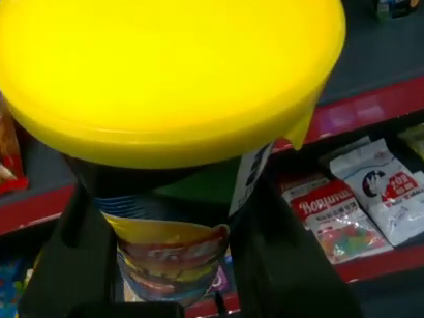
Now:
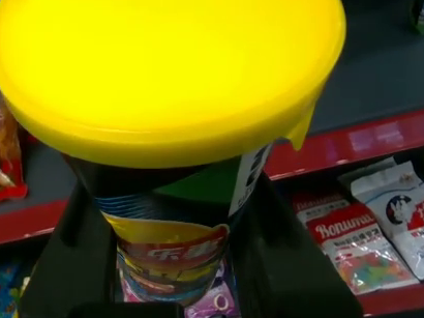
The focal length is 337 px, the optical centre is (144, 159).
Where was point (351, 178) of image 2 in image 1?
[330, 158]
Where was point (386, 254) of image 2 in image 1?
[363, 225]
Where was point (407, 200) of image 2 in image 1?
[381, 174]
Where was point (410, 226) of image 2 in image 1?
[383, 198]
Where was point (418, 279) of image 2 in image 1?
[392, 245]
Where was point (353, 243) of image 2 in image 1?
[333, 217]
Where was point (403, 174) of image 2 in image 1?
[377, 151]
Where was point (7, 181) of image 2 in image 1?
[9, 175]
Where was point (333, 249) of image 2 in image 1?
[315, 223]
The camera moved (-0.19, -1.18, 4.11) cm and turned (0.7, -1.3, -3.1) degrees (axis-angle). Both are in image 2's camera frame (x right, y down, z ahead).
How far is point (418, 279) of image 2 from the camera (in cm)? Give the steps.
In image 1: (392, 245)
Lens distortion: small
Corrected for the turn = (392, 245) rotated by (-0.7, 1.3, 3.1) degrees = (400, 265)
Shift in x = 400 - 418 = -18 px
Pixels from centre = 400 - 144 = 256 px
Depth = (focal length * move right - pixels from centre * move ahead) / shift = (337 * (-0.19) - 256 * 4.11) / (-18) = (-64.03 - 1052.16) / (-18) = -1116.19 / (-18) = 62.0 cm
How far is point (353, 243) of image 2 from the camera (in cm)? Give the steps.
In image 1: (333, 217)
Lens distortion: small
Corrected for the turn = (333, 217) rotated by (-0.7, 1.3, 3.1) degrees = (340, 233)
Shift in x = 340 - 353 = -13 px
Pixels from centre = 340 - 144 = 196 px
Depth = (focal length * move right - pixels from centre * move ahead) / shift = (337 * (-0.19) - 196 * 4.11) / (-13) = (-64.03 - 805.56) / (-13) = -869.59 / (-13) = 66.9 cm
